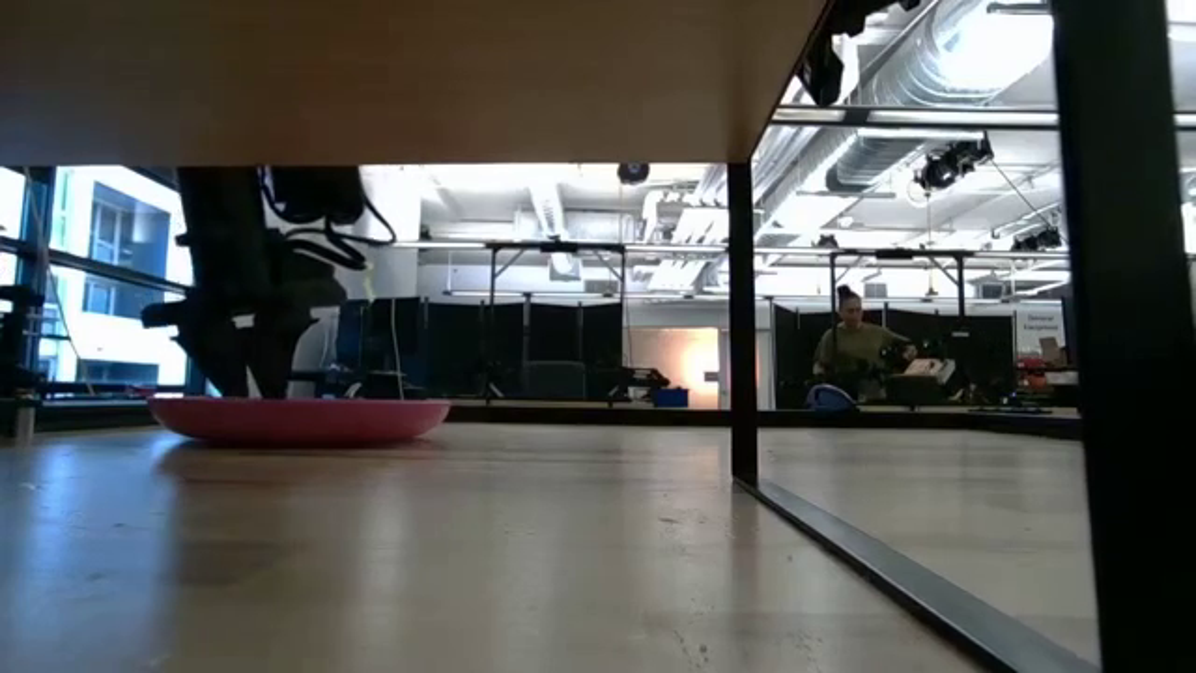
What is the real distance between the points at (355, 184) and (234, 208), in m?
0.094
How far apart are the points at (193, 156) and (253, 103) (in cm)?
5.9
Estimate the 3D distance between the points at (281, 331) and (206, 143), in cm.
15.2
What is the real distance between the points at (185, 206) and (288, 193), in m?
0.072
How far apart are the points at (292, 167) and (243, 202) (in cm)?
4.7
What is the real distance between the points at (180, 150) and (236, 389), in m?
0.190
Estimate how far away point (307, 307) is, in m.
0.439
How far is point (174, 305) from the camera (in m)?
0.498
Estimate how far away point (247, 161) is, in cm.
47.6
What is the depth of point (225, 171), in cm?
46.2
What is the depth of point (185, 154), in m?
0.457
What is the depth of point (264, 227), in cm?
48.8
